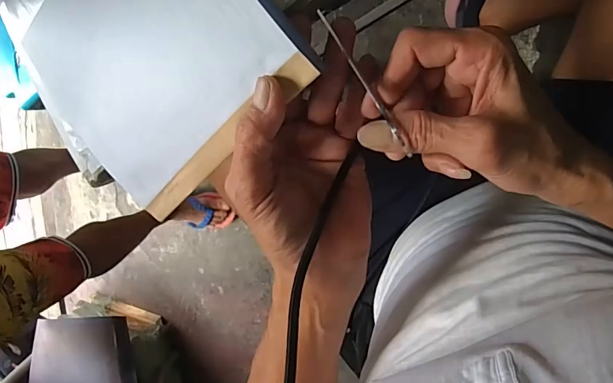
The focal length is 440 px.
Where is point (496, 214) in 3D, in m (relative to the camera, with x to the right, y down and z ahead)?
(0.153, 0.018, 0.336)

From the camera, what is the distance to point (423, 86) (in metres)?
0.232

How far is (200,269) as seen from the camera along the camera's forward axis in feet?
4.158

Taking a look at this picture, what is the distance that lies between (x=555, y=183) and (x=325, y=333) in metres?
0.178

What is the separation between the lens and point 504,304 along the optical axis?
0.272 metres

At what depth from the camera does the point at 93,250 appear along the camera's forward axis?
85.3 centimetres

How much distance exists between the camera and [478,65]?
8.07 inches

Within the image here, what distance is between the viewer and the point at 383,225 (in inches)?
18.67

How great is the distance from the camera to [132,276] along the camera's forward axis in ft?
4.552

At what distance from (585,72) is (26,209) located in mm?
2532

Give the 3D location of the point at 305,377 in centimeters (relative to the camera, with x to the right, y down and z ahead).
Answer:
(-0.2, 14.0, 31.2)

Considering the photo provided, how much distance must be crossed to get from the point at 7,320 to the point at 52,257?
156mm

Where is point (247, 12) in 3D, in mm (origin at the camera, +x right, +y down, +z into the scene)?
(-30, -89, 207)

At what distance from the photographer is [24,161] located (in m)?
0.889

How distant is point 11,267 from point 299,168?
69.2cm

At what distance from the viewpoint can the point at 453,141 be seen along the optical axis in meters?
0.198
